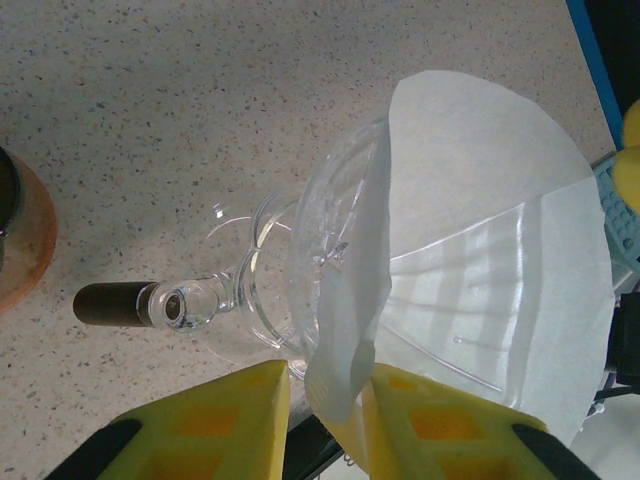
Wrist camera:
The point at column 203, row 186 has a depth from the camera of 27 cm.
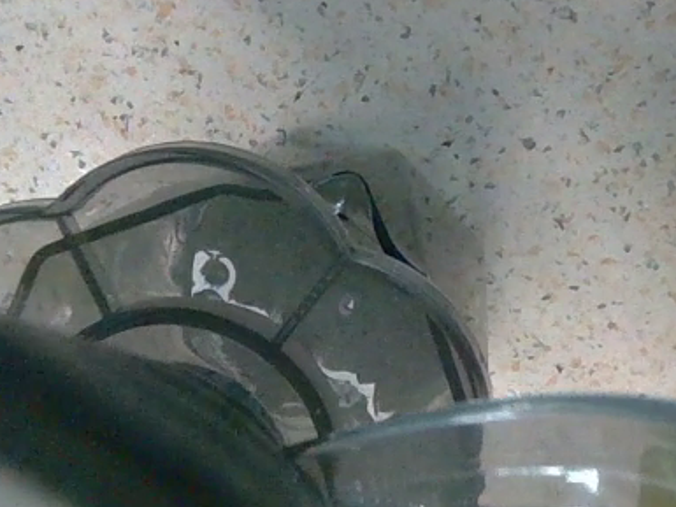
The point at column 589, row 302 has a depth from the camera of 19 cm.
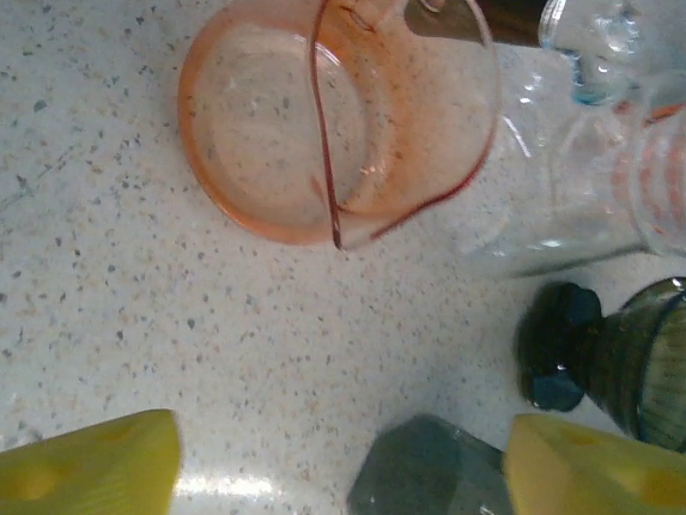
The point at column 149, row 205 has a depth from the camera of 18 cm.
